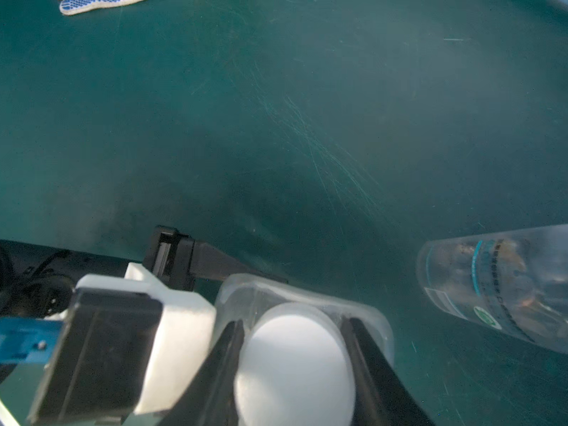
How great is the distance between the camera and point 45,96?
0.307 metres

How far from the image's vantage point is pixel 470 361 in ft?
0.760

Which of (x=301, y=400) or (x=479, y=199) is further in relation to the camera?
(x=479, y=199)

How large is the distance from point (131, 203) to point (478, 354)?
386mm

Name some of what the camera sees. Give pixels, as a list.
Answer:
- clear rectangular bottle [373, 320]

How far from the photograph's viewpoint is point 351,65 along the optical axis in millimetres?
297

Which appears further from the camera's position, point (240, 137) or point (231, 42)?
point (231, 42)

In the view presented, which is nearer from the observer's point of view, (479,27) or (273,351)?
(273,351)

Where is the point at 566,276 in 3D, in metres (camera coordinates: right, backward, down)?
(0.136, -0.116, 0.028)

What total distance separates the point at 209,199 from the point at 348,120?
0.185m

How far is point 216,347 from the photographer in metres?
0.079

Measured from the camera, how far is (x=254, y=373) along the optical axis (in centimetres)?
7.8

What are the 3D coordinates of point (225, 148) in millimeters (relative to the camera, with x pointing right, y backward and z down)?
(-69, -282, -73)

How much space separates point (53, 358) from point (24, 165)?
0.335 m

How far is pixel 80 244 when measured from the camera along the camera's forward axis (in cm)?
26.6

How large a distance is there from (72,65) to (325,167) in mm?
366

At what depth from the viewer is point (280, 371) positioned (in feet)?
0.251

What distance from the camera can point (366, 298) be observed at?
24.5 centimetres
